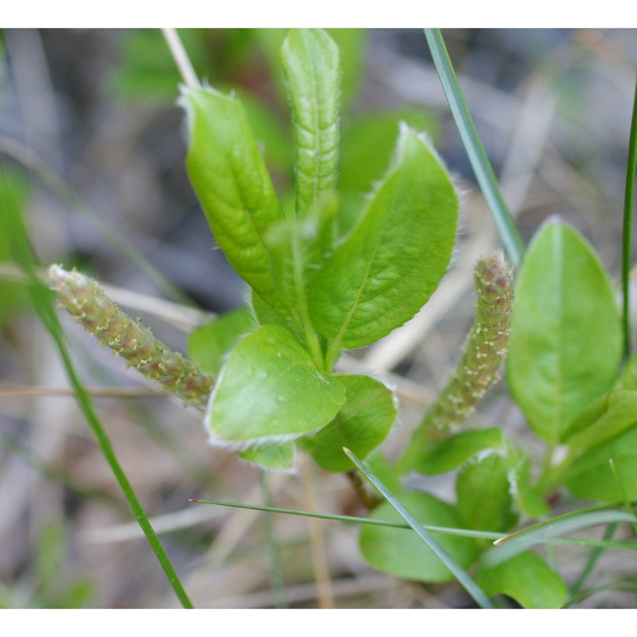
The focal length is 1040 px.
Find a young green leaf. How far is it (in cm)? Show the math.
Location: (389, 252)
Opposite edges: (332, 357), (439, 160)
Apparent span = sqrt((439 - 332)**2 + (357 - 160)**2) = 224 px
True span ~ 2.4 cm
Distance = focal length * true span / apparent span = 1040 * 2.4 / 224 = 11.1 cm
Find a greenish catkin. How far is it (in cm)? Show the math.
Location: (471, 359)
Opposite edges: (412, 467), (509, 268)
Apparent span = sqrt((509 - 412)**2 + (467 - 268)**2) = 221 px
True span ~ 2.6 cm
Distance = focal length * true span / apparent span = 1040 * 2.6 / 221 = 12.2 cm
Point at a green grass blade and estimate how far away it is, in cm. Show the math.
Location: (355, 520)
Opposite edges: (190, 501), (498, 537)
Apparent span = sqrt((498 - 190)**2 + (537 - 501)**2) = 310 px
True span ~ 3.7 cm
Distance = focal length * true span / apparent span = 1040 * 3.7 / 310 = 12.4 cm
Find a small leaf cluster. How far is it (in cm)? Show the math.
Location: (309, 268)
Opposite edges: (293, 466), (315, 29)
Apparent span = sqrt((315 - 293)**2 + (466 - 29)**2) = 438 px
True span ~ 4.7 cm
Distance = focal length * true span / apparent span = 1040 * 4.7 / 438 = 11.2 cm
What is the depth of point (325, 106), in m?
0.11
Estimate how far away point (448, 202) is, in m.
0.11
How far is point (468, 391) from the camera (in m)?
0.13
